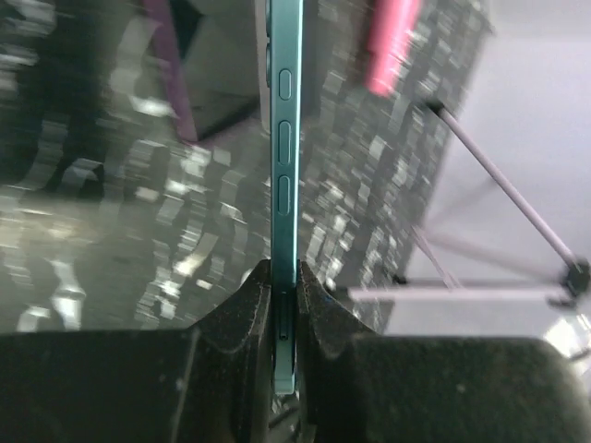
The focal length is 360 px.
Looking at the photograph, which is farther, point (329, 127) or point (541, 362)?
point (329, 127)

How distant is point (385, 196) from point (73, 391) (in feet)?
1.76

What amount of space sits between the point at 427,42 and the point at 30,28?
1.575 ft

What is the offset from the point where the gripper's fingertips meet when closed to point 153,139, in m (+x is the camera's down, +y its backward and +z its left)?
(-0.065, -0.050, 0.073)

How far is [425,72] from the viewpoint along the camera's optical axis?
512mm

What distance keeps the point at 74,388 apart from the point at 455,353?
34 mm

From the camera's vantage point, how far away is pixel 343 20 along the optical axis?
310mm

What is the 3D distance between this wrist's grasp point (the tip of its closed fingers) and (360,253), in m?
0.39

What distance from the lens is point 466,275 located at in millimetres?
715

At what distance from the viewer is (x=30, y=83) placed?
146 mm

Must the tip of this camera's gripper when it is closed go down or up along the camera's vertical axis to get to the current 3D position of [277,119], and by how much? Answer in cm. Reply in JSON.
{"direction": "up", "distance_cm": 4.7}

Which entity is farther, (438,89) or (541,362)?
(438,89)

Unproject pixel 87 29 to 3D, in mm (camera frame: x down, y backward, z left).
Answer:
(-86, -156, 88)

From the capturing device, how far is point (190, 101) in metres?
0.21

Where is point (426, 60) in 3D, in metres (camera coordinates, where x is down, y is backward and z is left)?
(-0.229, -0.501, -0.192)

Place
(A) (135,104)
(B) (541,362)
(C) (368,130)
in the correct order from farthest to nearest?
(C) (368,130) > (A) (135,104) > (B) (541,362)

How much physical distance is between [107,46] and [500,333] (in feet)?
2.65

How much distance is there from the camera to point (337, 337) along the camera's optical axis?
0.242 ft

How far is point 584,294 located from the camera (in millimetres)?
456

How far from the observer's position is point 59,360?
3.2 centimetres

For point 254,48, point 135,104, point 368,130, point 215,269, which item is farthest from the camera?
point 368,130

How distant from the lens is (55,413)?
0.097 ft

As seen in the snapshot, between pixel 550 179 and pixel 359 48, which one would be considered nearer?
pixel 359 48

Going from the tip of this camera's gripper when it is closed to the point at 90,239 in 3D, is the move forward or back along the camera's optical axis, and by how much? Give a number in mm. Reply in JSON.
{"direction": "forward", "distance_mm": 38}

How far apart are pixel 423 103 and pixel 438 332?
49.2 cm

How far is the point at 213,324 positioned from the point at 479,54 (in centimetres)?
86.4

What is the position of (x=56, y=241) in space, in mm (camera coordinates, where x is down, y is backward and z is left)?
(8, -174, 112)
